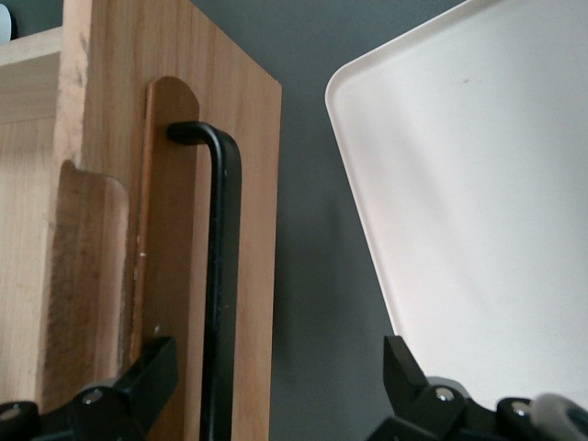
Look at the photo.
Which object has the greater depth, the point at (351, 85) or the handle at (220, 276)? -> The point at (351, 85)
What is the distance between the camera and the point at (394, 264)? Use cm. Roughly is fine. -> 36 centimetres
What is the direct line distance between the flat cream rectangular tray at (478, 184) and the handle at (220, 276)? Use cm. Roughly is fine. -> 29 centimetres
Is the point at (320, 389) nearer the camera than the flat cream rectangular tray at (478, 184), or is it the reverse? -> The flat cream rectangular tray at (478, 184)
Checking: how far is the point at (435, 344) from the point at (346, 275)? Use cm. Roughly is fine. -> 11 centimetres
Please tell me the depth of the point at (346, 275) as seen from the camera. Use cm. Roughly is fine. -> 38 centimetres
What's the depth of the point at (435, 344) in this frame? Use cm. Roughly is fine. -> 34 centimetres
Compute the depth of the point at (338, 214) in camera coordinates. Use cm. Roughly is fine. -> 39 centimetres
